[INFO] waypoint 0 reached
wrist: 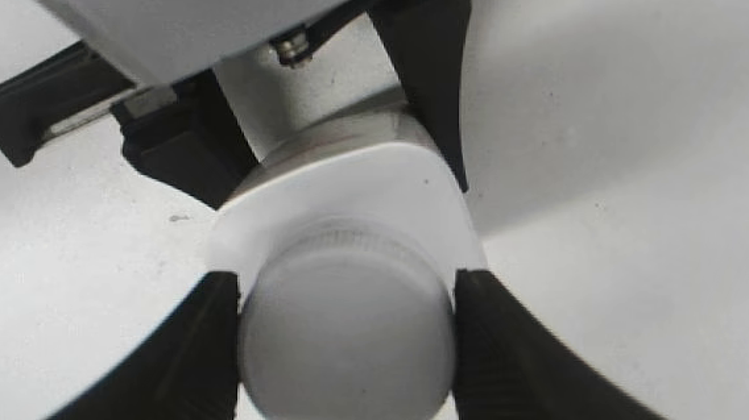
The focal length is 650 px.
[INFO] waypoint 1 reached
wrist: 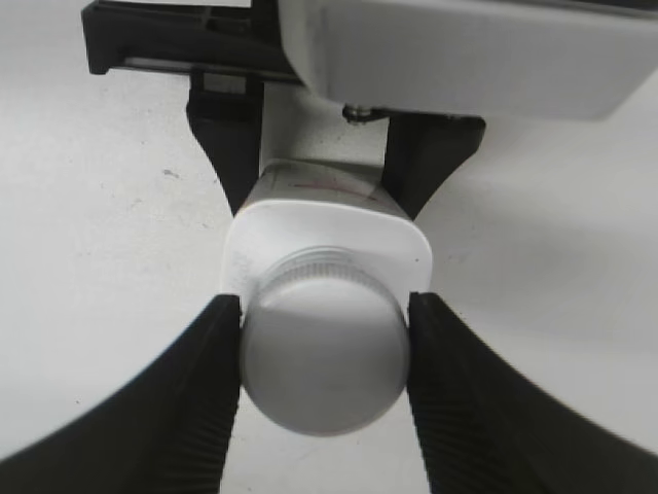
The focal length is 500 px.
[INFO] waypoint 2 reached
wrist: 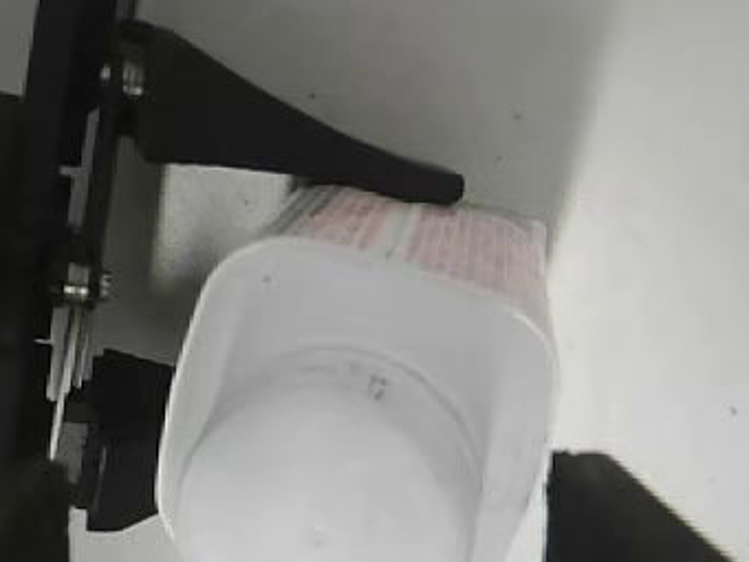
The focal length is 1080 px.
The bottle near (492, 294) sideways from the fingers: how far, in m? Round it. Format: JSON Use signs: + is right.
{"right_m": 0.03}

